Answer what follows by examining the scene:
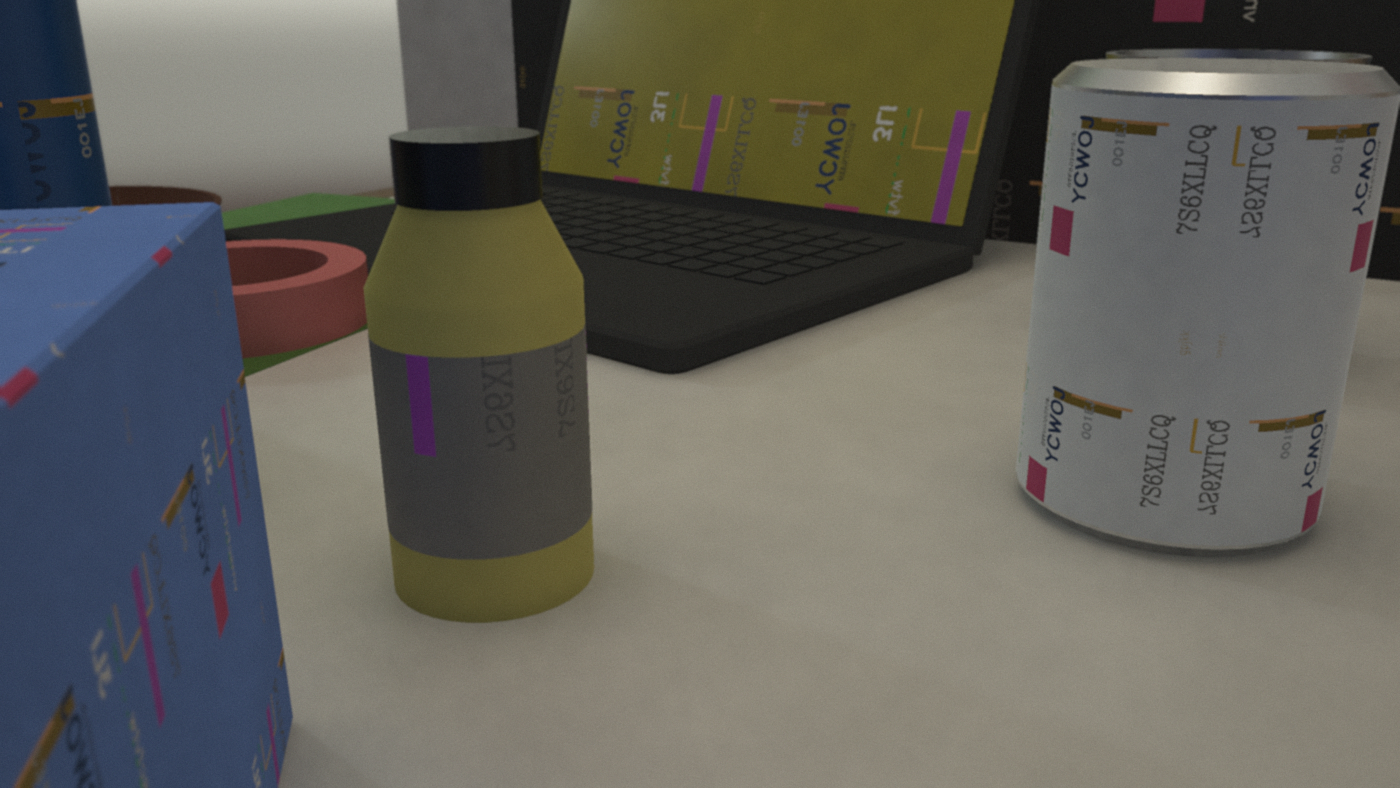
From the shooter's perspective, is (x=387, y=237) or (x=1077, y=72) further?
(x=1077, y=72)

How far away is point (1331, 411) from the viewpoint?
263 mm

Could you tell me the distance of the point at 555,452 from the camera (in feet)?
0.78

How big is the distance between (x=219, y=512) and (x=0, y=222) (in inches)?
2.03

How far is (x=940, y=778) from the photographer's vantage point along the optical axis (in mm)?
193

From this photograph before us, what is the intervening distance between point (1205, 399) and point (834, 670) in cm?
10.5

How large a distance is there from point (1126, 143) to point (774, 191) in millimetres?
381

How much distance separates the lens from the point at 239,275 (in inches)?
19.59

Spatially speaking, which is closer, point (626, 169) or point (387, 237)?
point (387, 237)

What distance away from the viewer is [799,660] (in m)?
0.23

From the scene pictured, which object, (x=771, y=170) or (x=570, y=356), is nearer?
(x=570, y=356)

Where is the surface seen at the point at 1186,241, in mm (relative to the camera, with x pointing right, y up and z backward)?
(104, 33, -245)

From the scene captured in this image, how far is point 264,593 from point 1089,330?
0.607 ft

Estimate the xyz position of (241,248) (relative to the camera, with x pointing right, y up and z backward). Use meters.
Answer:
(-0.199, 0.063, -0.494)

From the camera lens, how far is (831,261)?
1.684 feet

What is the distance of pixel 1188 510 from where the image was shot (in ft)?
0.86

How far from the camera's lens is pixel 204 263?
165mm

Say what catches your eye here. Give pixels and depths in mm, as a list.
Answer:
- laptop [757,162]: 629 mm
- can [1199,295]: 247 mm
